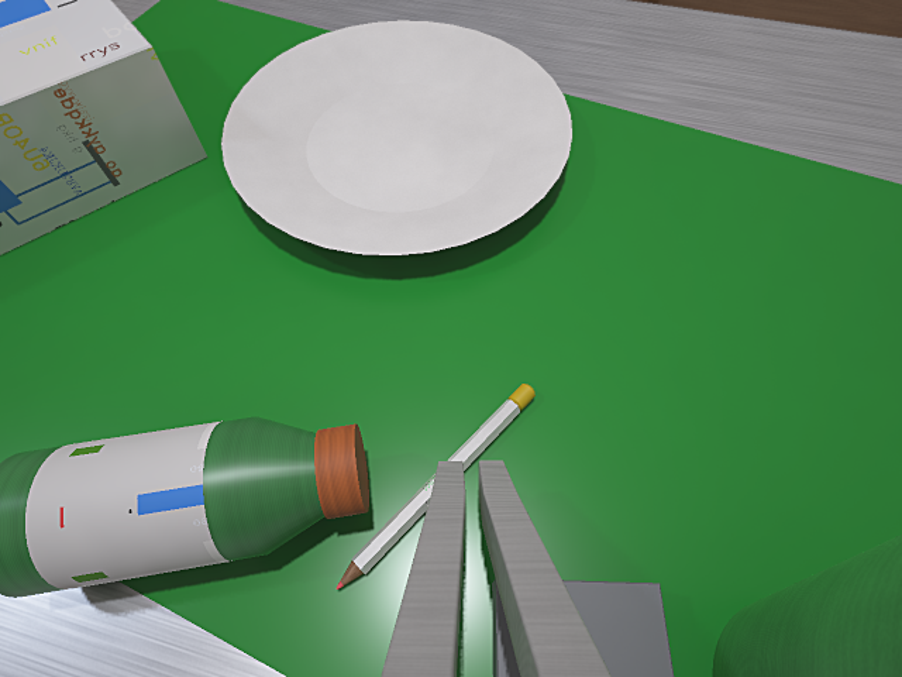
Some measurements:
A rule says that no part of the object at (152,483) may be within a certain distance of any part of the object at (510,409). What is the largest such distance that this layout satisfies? 1.0 centimetres
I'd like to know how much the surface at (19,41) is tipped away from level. 0 degrees
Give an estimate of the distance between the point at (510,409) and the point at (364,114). 19.6 centimetres
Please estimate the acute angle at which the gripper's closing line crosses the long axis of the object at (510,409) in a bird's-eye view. 45 degrees
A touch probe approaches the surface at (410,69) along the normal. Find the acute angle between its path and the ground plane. 66 degrees
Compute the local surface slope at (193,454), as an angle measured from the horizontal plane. 14 degrees
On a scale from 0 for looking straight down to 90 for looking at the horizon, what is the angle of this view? 30 degrees
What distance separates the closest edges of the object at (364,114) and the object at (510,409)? 6.8 centimetres
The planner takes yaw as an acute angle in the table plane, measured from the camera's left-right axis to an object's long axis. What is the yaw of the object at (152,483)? 9 degrees
